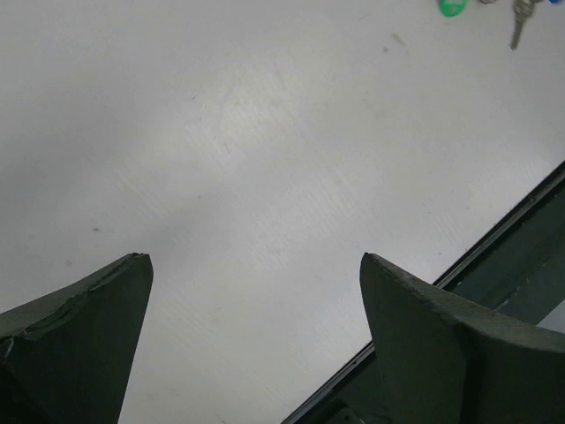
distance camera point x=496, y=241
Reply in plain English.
That's 45.1 cm.
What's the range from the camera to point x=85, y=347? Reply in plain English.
About 9.1 cm.
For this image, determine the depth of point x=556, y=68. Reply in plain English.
It's about 43.5 cm away.
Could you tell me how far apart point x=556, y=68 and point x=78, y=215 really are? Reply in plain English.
It comes to 50.9 cm.
